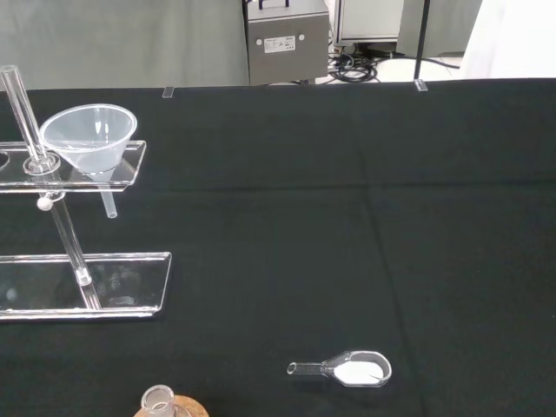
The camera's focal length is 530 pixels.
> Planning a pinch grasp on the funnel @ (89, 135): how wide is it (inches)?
3 inches
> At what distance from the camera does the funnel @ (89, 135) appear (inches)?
21 inches
